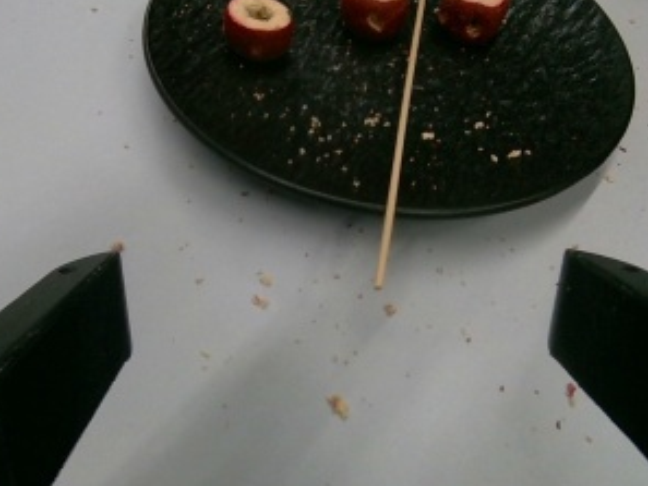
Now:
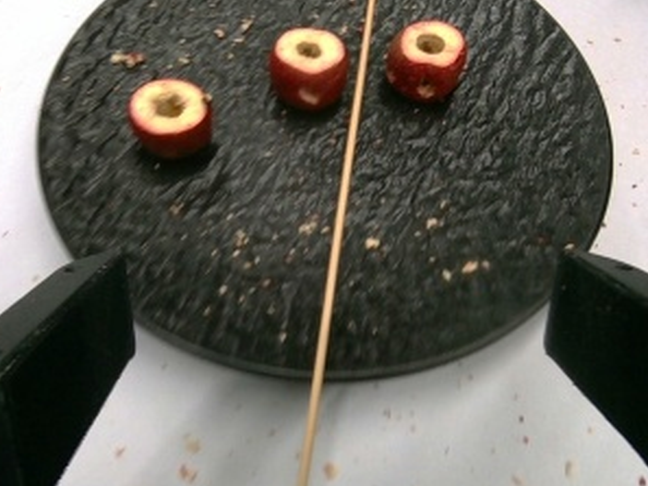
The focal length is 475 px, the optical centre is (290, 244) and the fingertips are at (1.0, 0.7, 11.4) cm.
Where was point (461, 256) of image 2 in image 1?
[506, 147]
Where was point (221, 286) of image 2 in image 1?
[300, 149]
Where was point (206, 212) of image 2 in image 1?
[284, 101]
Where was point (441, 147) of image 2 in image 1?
[485, 76]
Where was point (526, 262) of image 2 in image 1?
[563, 152]
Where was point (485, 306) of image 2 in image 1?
[528, 177]
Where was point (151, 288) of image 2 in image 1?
[240, 141]
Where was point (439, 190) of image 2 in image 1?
[484, 105]
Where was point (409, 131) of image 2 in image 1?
[457, 64]
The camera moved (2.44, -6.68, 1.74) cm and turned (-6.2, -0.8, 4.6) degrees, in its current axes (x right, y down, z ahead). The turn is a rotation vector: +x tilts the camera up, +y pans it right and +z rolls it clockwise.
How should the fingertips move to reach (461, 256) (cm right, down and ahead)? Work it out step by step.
Match in image 1: (506, 147)
Lens distortion: small
Without the rotation = (506, 147) rotated by (6.2, 0.8, -4.6) degrees = (510, 73)
Disparity in y = 73 − 256 = -183 px
Pixels from centre = 73 − 244 = -171 px
Depth = (focal length × move down − pixels from centre × move ahead) / disparity = (475 × (-6.68) − (-171) × 1.74) / (-183) = (-3173 − (-297.54)) / (-183) = -2875.46 / (-183) = 15.7 cm
Right of the camera = (x − centre x) × depth / focal length = (461 − 290) × 15.7 / 475 = 5.7 cm
Down from the camera = (y − centre y) × depth / focal length = (256 − 244) × 15.7 / 475 = 0.4 cm
From the fingertips = (right, down, depth) − fingertips = (5.7, 0.4, 15.7) − (1.0, 0.7, 11.4) = (4.7, -0.3, 4.3) cm
If I closed now, would that point be between the fingertips? no
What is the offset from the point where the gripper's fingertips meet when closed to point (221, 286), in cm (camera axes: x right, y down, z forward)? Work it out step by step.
Match in image 1: (300, 149)
Lens distortion: small
Without the rotation = (300, 149) rotated by (6.2, 0.8, -4.6) degrees = (297, 93)
Disparity in y = 93 − 286 = -193 px
Pixels from centre = 93 − 244 = -151 px
Depth = (focal length × move down − pixels from centre × move ahead) / disparity = (475 × (-6.68) − (-151) × 1.74) / (-193) = (-3173 − (-262.74)) / (-193) = -2910.26 / (-193) = 15.1 cm
Right of the camera = (x − centre x) × depth / focal length = (221 − 290) × 15.1 / 475 = -2.2 cm
Down from the camera = (y − centre y) × depth / focal length = (286 − 244) × 15.1 / 475 = 1.3 cm
From the fingertips = (right, down, depth) − fingertips = (-2.2, 1.3, 15.1) − (1.0, 0.7, 11.4) = (-3.2, 0.6, 3.7) cm
If I closed now, would that point be between the fingertips? no
